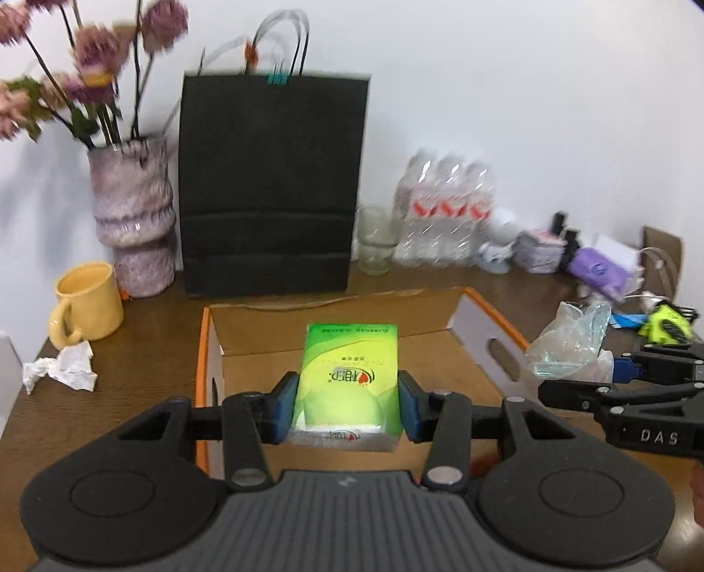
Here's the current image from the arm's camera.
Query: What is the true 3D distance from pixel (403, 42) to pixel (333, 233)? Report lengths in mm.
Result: 367
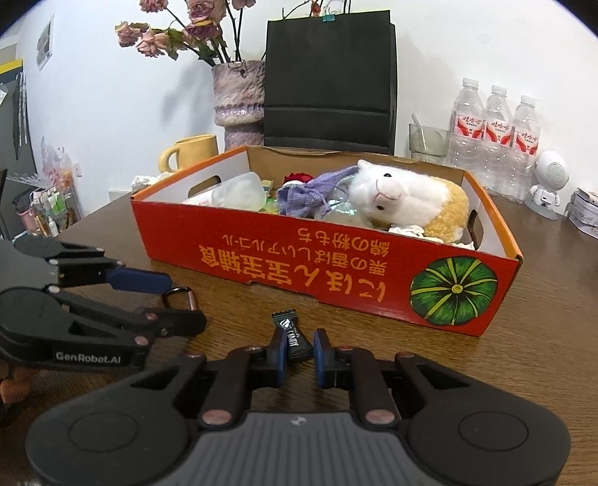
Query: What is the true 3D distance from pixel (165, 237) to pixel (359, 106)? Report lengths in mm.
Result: 391
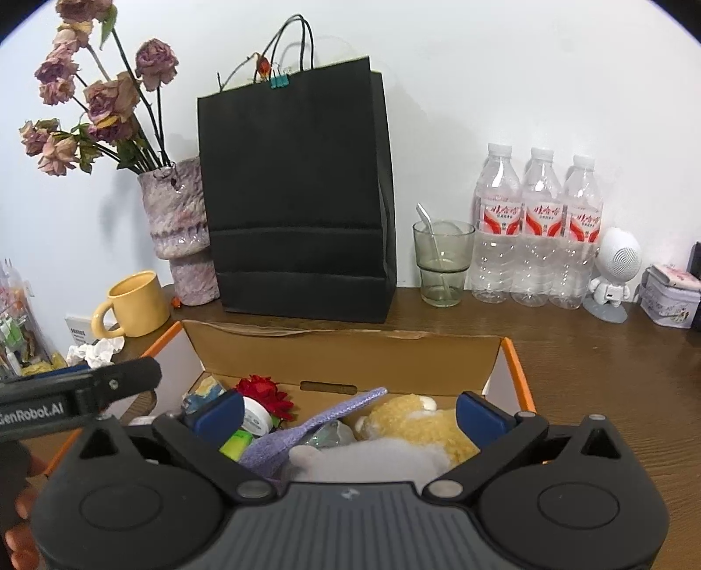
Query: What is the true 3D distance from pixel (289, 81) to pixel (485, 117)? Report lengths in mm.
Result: 264
